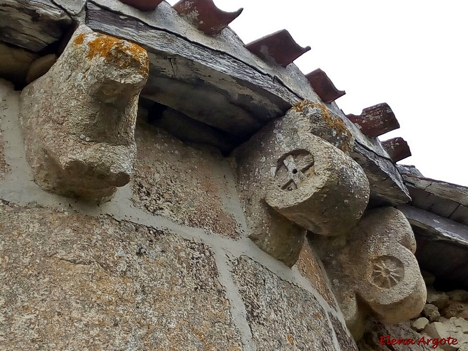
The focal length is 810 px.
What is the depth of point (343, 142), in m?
2.174
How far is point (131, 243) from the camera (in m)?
1.867
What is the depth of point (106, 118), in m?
1.769
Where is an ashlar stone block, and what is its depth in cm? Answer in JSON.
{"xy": [85, 116], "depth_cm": 176.1}
